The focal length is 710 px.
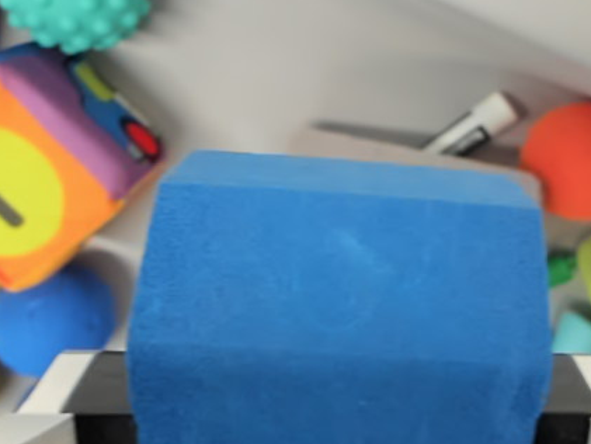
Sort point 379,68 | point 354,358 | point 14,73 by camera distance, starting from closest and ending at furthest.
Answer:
point 354,358, point 14,73, point 379,68

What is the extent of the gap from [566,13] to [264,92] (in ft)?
0.580

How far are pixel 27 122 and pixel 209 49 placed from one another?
0.100 m

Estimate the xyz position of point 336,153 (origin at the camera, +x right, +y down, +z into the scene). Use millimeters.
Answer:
(20, -34, 351)

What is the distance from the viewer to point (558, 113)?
338 millimetres

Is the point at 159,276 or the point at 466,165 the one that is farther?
the point at 466,165

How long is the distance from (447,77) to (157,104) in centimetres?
15.5

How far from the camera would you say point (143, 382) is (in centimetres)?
8.9

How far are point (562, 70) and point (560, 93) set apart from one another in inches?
2.88

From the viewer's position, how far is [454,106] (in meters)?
0.369

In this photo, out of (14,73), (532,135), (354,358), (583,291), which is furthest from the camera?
(583,291)

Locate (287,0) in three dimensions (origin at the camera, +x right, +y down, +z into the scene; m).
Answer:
(-0.004, -0.114, 0.362)

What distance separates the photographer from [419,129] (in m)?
0.377

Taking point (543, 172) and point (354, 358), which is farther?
point (543, 172)

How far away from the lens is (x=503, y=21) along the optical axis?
25.1cm

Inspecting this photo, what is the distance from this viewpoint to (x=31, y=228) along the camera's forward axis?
0.338m

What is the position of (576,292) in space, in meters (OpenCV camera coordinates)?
(0.161, 0.041, 0.399)

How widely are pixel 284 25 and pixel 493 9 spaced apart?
5.68 inches

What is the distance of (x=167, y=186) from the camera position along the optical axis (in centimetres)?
9.5

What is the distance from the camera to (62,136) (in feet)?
1.062

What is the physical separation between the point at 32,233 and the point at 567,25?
0.248 metres

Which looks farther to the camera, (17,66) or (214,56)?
(214,56)

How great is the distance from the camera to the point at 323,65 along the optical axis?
372 millimetres
